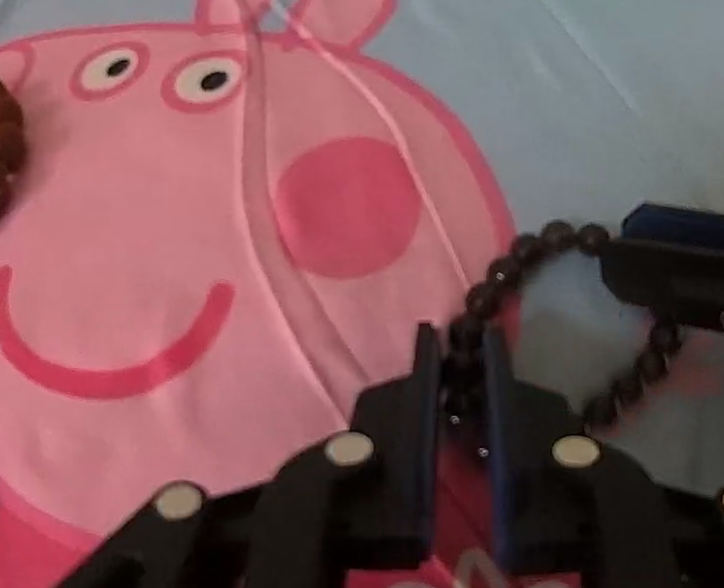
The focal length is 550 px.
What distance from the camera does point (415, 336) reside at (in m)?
0.13

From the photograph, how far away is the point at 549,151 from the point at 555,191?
1.6cm

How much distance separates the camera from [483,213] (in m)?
0.15

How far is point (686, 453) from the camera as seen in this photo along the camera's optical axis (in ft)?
0.38

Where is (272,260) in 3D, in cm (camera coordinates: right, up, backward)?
(-2.4, 0.8, -14.4)

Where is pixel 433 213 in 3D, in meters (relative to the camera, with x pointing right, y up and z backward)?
(0.020, 0.022, -0.150)

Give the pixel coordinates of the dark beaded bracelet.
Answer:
(544, 247)

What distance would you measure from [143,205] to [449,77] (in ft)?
0.36

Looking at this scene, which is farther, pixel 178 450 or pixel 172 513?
pixel 178 450

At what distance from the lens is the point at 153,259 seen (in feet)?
0.47

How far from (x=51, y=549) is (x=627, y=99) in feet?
0.75

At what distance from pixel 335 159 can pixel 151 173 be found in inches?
2.28

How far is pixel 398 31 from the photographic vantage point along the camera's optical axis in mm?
192

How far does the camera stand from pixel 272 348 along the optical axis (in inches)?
5.18

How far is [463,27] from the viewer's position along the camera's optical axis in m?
0.19

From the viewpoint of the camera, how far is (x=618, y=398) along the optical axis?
0.12 m

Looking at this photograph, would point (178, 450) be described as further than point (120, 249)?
No

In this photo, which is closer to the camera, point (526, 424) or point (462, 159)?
point (526, 424)
